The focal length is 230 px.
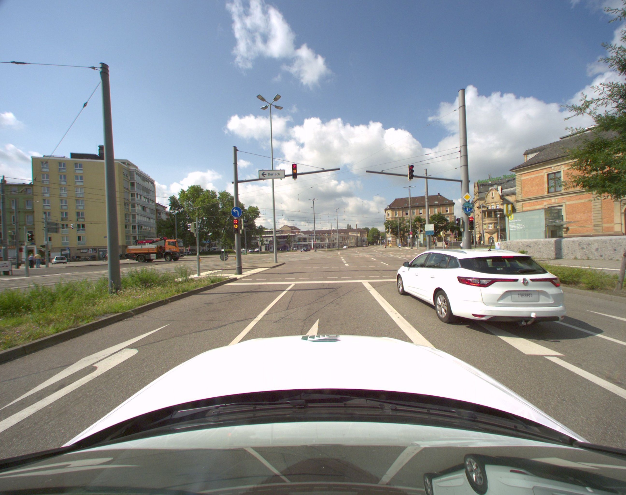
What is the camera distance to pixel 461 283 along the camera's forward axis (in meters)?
4.19

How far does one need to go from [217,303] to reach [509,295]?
6522 millimetres

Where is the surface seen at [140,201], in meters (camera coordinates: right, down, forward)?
(-46.97, -11.80, 62.30)

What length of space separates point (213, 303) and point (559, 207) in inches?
1563

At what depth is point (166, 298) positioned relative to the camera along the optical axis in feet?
21.5

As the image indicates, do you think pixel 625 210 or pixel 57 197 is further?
pixel 57 197

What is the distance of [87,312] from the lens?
5.32 m

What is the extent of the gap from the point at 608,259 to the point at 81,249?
80.6 m

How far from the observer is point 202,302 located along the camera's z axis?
655 cm

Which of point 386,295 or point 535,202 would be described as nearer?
point 386,295

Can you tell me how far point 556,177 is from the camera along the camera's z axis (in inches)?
304

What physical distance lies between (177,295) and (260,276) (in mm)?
5422

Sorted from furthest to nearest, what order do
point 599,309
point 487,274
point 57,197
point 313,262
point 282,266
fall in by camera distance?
point 57,197 > point 313,262 > point 282,266 > point 599,309 > point 487,274

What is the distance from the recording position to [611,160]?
21.2ft

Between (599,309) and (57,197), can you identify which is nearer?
(599,309)

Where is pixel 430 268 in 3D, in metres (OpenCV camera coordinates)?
(2.63, 0.51, 5.42)

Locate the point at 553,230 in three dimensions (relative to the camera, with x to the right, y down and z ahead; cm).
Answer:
(2377, -156, 2361)

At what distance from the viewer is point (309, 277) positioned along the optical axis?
11.9 metres

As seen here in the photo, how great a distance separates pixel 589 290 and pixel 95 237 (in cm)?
7481

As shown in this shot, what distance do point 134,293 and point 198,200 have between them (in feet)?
206

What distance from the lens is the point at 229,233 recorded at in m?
70.4

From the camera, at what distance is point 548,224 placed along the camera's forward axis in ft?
74.3

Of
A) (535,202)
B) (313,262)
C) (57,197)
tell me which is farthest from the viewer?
(57,197)
